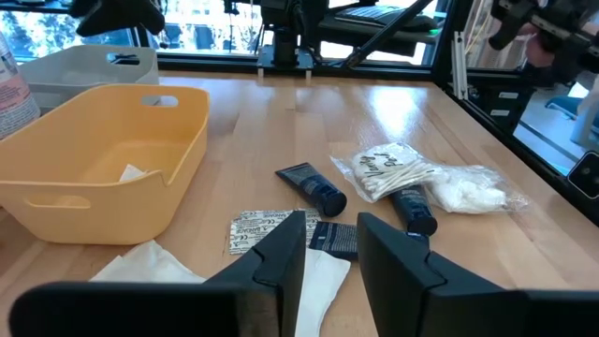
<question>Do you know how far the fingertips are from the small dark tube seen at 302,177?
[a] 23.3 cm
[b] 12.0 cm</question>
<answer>a</answer>
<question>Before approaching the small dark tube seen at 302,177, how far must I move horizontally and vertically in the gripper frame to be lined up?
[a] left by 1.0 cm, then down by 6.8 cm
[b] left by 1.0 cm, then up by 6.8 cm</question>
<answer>a</answer>
